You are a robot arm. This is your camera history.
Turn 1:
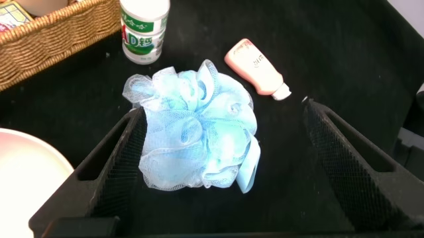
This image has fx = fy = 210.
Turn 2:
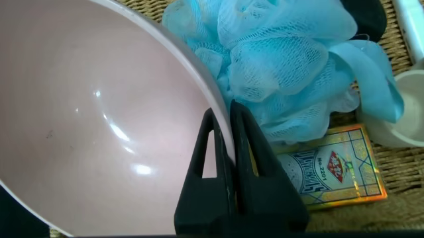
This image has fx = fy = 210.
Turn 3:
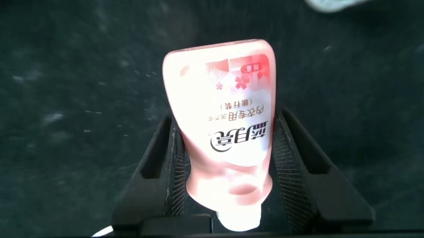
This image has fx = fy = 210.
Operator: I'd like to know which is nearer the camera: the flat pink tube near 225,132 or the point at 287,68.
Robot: the flat pink tube near 225,132
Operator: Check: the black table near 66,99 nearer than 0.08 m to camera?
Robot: no
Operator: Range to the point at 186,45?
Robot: 0.169 m
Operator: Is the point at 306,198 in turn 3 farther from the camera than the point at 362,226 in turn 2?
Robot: no
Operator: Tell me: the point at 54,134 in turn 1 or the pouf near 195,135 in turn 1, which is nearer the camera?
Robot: the pouf near 195,135 in turn 1
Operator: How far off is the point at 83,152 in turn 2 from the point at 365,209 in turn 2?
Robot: 0.227 m
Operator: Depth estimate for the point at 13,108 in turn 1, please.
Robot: 0.229 m
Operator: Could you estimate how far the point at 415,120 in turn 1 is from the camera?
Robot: 0.471 m
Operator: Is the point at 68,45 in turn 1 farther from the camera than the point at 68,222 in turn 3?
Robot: yes
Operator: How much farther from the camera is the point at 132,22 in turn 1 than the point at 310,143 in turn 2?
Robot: 0.046 m
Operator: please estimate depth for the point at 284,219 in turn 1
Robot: 0.291 m
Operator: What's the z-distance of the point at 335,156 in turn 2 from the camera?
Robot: 0.173 m
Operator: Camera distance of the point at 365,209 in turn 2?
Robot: 0.165 m
